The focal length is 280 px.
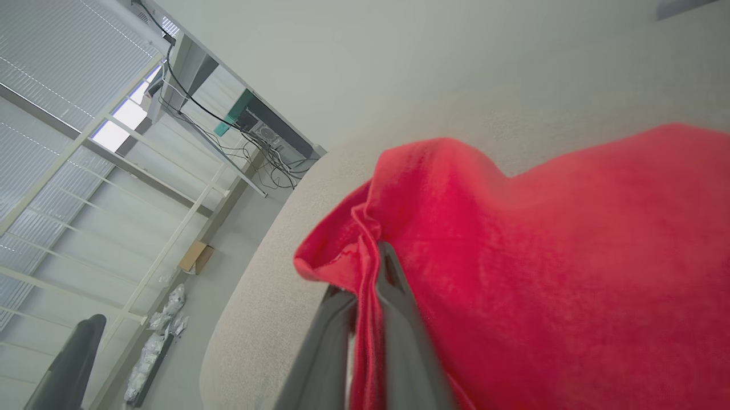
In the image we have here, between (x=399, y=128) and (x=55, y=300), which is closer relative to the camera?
(x=399, y=128)

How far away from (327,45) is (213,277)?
1.75 meters

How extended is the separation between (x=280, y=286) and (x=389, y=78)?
55.2 centimetres

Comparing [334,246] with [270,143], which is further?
[270,143]

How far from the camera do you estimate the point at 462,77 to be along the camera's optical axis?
592mm

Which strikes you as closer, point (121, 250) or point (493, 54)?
point (493, 54)

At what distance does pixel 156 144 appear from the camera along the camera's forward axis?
2.12 meters

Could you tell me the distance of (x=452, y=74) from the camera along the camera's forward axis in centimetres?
59.5

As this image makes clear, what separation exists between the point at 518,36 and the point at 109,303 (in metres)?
2.79

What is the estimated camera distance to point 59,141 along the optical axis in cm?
176.0

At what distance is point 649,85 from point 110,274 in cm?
279.3

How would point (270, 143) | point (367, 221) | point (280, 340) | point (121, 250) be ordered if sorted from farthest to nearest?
point (121, 250) → point (270, 143) → point (280, 340) → point (367, 221)

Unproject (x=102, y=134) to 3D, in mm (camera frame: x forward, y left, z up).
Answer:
(1915, 1833, 663)

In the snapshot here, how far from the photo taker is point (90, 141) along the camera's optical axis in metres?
1.87

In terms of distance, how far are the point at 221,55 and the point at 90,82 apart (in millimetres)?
1789

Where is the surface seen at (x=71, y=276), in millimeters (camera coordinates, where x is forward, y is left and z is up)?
(1889, 2043, -331)

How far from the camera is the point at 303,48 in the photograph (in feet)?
2.29

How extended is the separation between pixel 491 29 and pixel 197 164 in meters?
2.40

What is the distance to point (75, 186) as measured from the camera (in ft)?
6.09

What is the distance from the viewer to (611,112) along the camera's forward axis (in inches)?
7.24

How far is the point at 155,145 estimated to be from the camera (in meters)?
2.11

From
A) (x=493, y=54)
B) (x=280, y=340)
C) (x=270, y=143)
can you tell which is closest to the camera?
(x=280, y=340)

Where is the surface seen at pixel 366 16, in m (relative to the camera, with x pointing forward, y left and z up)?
(0.567, -0.004, 0.436)
